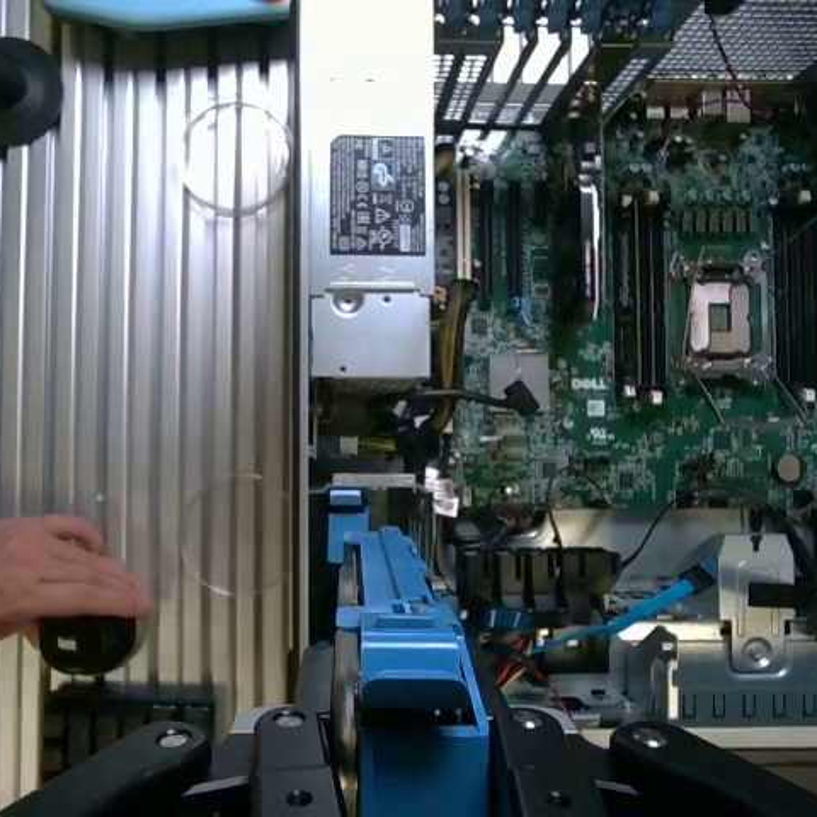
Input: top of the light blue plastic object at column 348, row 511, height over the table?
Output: 6.5 inches.
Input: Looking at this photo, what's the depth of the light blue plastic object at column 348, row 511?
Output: 14.1 inches.
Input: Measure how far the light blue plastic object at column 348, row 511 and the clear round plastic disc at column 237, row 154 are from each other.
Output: 12.6 inches.
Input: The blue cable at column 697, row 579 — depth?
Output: 15.0 inches.
